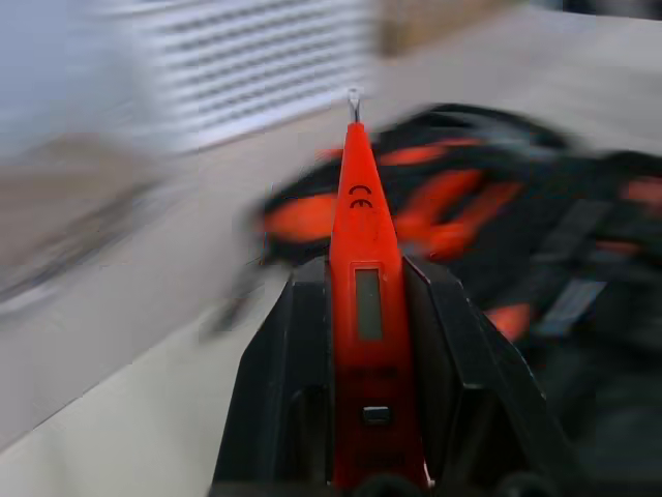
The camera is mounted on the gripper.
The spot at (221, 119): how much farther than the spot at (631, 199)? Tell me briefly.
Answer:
Close to 125 mm.
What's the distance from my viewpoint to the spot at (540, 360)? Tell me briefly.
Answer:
Somewhere near 187 mm.
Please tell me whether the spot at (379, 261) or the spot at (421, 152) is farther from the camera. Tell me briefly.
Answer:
Looks like the spot at (421, 152).
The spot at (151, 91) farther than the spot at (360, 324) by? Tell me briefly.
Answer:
Estimated 349 mm.
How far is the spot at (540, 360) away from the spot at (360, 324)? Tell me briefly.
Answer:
Just about 146 mm.
